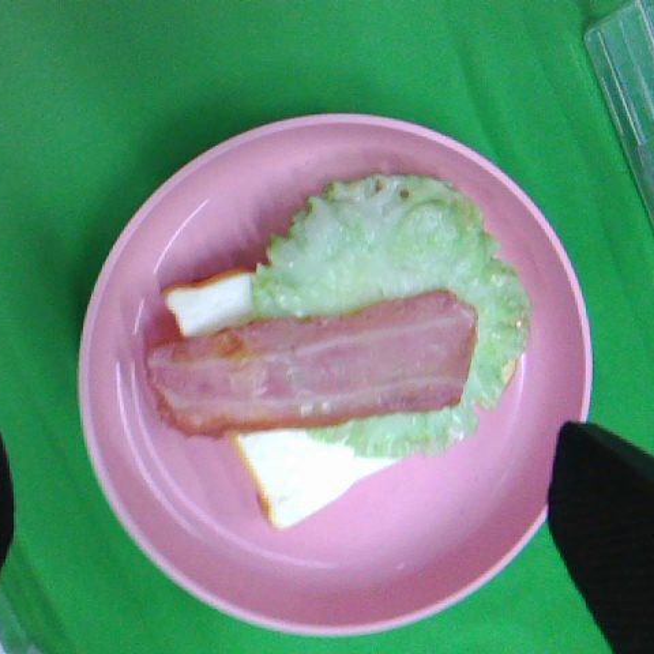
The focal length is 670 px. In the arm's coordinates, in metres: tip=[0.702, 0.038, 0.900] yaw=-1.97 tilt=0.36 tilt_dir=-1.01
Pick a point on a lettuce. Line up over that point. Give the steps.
Lettuce: pixel (382, 237)
Where the gripper would land: (196, 355)
Gap right in the picture ≈ 0.072 m
Gap up in the picture ≈ 0.046 m
Picture right, in the arm's axes = (cos(yaw), sin(yaw)) = (cos(-1.97), sin(-1.97)) = (-0.389, -0.921)
Picture up, in the arm's axes = (-sin(yaw), cos(yaw)) = (0.921, -0.389)
Move = gap right × picture right + gap up × picture up = 0.072 × (-0.389, -0.921) + 0.046 × (0.921, -0.389) = (0.014, -0.084) m
New position = tip + move = (0.702, 0.038) + (0.014, -0.084) = (0.716, -0.046) m
Length of the move = √(0.014² + (-0.084)²) = 0.085 m
Lined up before the move (within 0.02 m)? 0.085 ≥ 0.02, so no
